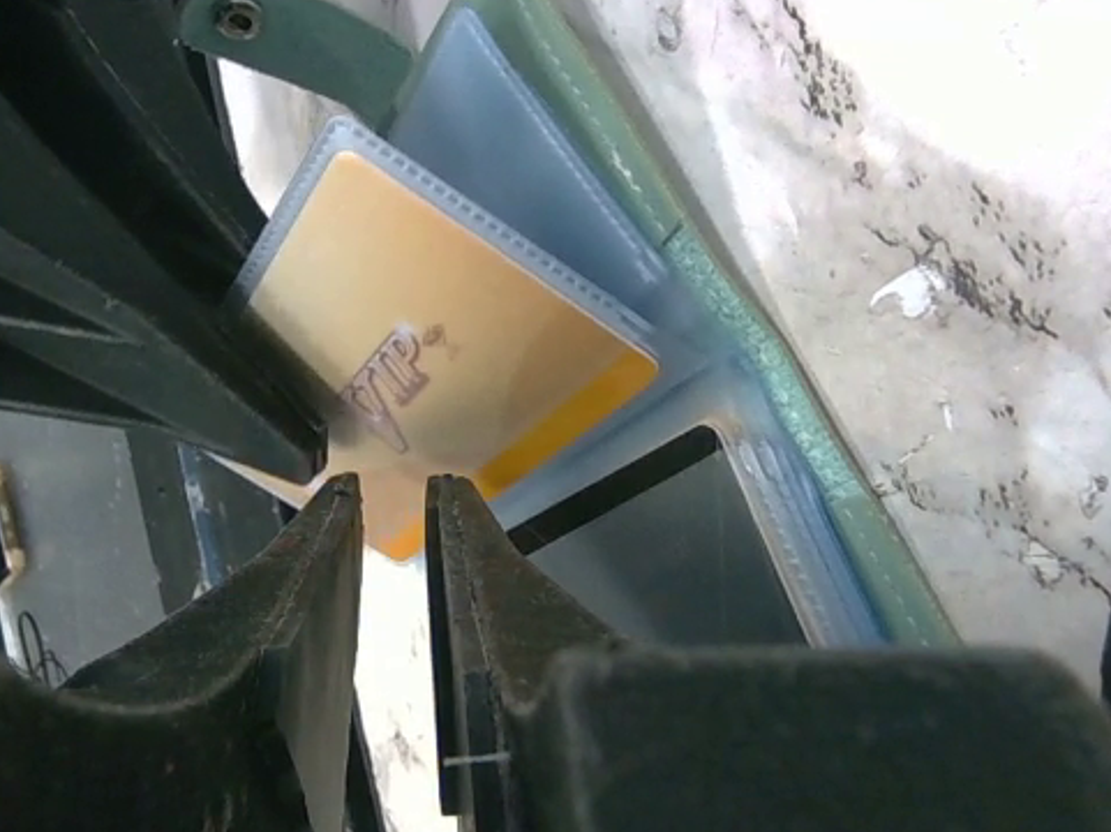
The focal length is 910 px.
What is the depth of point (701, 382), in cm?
13.8
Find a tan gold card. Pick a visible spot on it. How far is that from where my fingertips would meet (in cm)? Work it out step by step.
Where the fingertips would meet: pixel (399, 497), depth ≈ 14.9 cm
Tan gold card: pixel (470, 361), depth ≈ 13.8 cm
Ahead = object depth − fingertip depth = 13.8 − 14.9 = -1.1 cm
Right of the fingertips ≈ 1.1 cm
Down from the fingertips ≈ -2.2 cm
Straight-line distance = √(ahead² + right² + down²) = √((-1.1)² + 1.1² + (-2.2)²) = 2.7 cm
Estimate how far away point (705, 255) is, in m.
0.132
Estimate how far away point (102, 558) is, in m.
0.443
